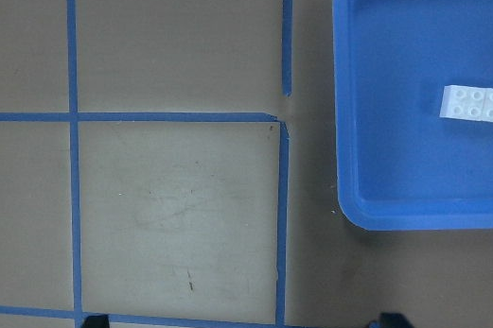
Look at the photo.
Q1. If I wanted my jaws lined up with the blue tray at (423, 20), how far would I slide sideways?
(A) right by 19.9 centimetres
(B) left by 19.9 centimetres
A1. (A) right by 19.9 centimetres

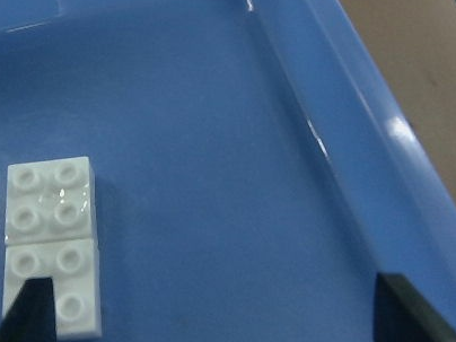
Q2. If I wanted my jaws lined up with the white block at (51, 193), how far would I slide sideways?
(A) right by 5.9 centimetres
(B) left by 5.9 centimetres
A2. (B) left by 5.9 centimetres

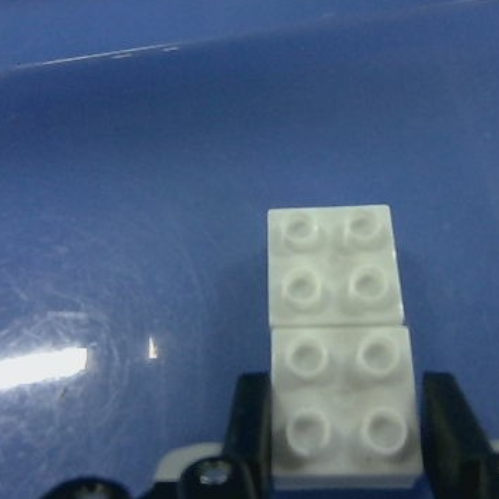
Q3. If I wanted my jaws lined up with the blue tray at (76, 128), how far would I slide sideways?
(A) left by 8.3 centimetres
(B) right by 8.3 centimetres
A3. (A) left by 8.3 centimetres

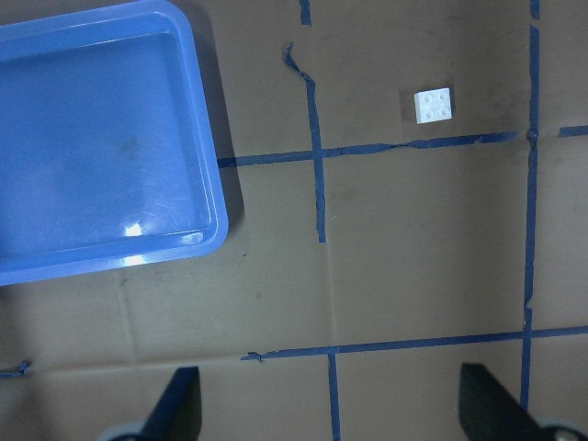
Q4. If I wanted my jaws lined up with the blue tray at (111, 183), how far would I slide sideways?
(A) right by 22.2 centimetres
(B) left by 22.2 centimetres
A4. (B) left by 22.2 centimetres

